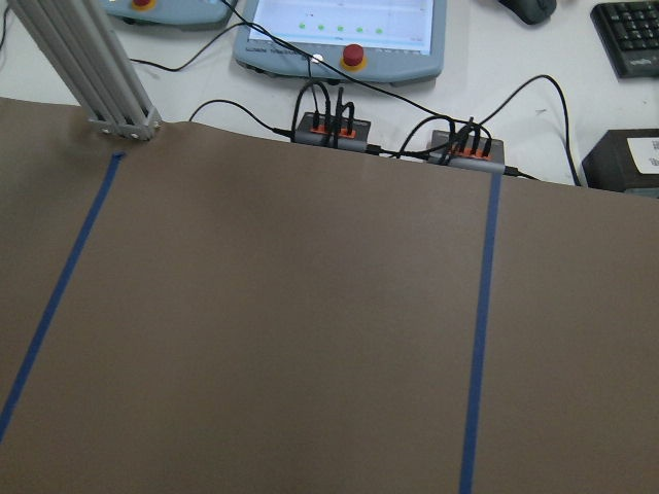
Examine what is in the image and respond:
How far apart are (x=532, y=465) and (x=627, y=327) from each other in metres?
0.155

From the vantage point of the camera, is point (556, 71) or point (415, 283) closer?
point (415, 283)

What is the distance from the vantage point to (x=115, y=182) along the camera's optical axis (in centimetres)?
50.4

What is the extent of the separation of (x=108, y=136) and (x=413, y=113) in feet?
1.270

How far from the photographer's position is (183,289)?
455 millimetres

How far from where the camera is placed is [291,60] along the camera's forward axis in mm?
661

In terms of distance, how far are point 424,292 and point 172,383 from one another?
24.3 centimetres

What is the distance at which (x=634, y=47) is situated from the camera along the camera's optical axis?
0.675 metres

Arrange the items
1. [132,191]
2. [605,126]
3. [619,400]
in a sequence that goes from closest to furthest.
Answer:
[619,400] → [132,191] → [605,126]

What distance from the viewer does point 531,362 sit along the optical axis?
42.2 cm

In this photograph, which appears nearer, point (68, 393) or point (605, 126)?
point (68, 393)

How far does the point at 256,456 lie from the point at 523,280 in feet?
0.947

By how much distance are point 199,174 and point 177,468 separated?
0.932 ft

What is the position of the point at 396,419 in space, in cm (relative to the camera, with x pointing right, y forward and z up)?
(5.6, 40.5, -14.8)

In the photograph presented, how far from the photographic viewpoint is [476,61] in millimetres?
697

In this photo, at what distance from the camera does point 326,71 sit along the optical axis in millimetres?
654

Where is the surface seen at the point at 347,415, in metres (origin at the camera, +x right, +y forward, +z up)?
(0.014, 0.407, -0.145)

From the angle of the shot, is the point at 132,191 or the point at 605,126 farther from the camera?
the point at 605,126

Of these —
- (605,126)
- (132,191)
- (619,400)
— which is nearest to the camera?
(619,400)

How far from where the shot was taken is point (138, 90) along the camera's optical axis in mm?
476

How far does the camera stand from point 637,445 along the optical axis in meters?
0.394

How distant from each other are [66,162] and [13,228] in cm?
8.8

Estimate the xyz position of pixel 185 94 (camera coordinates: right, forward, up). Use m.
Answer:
(-0.208, 0.683, 0.217)
